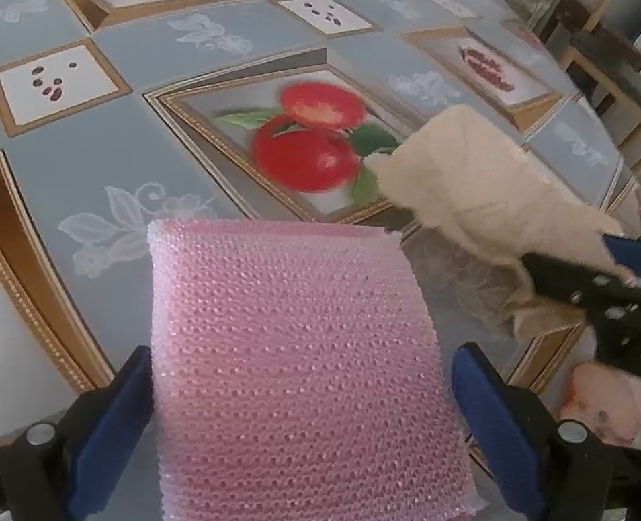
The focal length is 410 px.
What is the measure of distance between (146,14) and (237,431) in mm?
257

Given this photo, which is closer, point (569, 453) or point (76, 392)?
point (569, 453)

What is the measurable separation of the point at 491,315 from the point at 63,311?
16.9 centimetres

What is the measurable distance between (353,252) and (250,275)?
0.035m

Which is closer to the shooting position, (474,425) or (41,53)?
(474,425)

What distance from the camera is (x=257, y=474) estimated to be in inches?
3.47

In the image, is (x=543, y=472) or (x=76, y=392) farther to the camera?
(x=76, y=392)

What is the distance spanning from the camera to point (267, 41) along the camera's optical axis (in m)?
0.235

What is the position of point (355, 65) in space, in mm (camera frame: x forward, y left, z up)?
(246, -24, 126)

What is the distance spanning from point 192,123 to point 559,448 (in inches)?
7.29

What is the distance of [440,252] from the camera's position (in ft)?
0.590

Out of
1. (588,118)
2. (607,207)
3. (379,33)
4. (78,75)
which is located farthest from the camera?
(588,118)

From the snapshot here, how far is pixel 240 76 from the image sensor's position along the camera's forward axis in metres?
0.206

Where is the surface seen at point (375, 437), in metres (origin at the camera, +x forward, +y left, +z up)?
(0.100, -0.015, -0.046)

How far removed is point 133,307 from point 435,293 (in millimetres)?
117

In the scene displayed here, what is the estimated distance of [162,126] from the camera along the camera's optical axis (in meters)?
0.172

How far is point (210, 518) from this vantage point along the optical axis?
3.14 inches

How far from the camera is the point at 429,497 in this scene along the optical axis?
95 millimetres

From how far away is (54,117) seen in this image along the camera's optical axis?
0.156 metres

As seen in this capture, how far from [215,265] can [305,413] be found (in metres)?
0.049

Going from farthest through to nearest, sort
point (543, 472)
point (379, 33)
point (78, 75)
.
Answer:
point (379, 33)
point (78, 75)
point (543, 472)

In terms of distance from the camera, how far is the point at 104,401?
80 millimetres

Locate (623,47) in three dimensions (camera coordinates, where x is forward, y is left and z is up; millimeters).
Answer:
(1044, -1111, 752)
